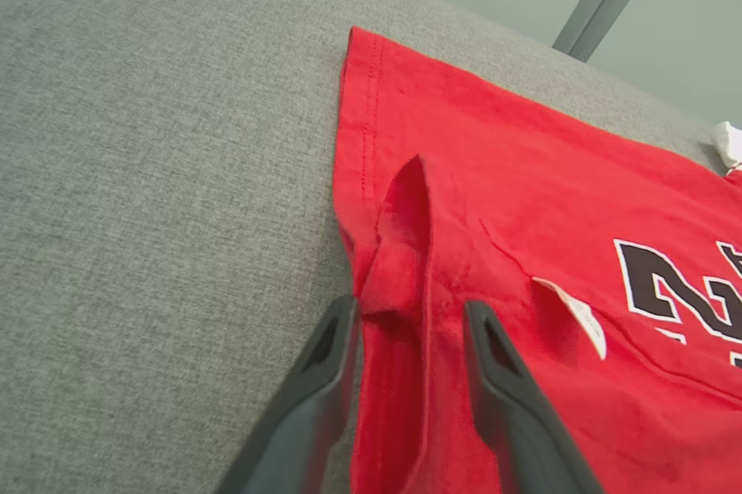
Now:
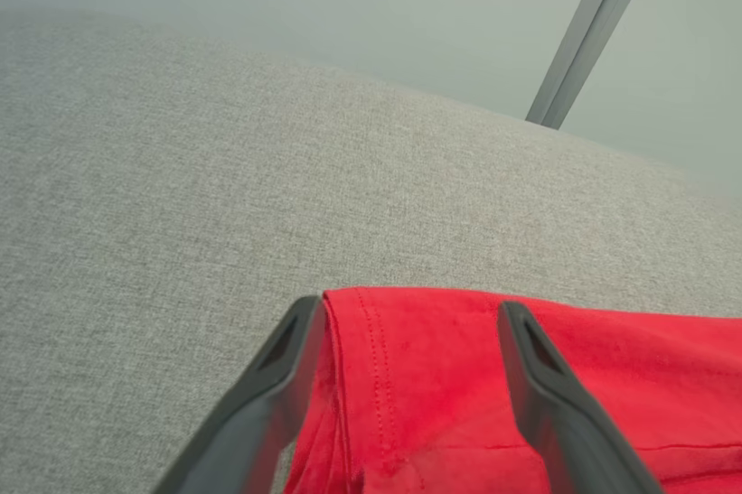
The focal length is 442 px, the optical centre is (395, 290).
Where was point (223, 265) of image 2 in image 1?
[224, 139]
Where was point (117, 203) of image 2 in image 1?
[104, 60]
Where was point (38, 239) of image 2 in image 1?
[12, 87]
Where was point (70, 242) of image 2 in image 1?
[49, 94]
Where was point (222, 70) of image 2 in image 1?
out of view
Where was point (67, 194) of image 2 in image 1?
[47, 44]
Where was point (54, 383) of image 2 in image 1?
[24, 241]
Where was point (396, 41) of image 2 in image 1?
out of view
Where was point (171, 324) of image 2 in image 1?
[162, 194]
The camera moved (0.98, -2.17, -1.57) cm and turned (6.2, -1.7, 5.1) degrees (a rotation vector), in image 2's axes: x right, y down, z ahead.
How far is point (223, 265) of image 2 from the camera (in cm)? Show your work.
Match in image 1: (224, 139)
Lens distortion: small
Without the rotation = (224, 139) rotated by (-6.2, 1.7, -5.1) degrees = (233, 206)
Shift in y = 206 − 265 = -59 px
Pixels from centre = 206 − 290 = -84 px
Depth = (focal length × move down − pixels from centre × move ahead) ÷ shift = (442 × (-2.17) − (-84) × (-1.57)) ÷ (-59) = (-959.14 − 131.88) ÷ (-59) = -1091.02 ÷ (-59) = 18.5 cm
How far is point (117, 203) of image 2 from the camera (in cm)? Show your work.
Match in image 1: (104, 60)
Lens distortion: too large to triangulate
Depth ≈ 19.3 cm
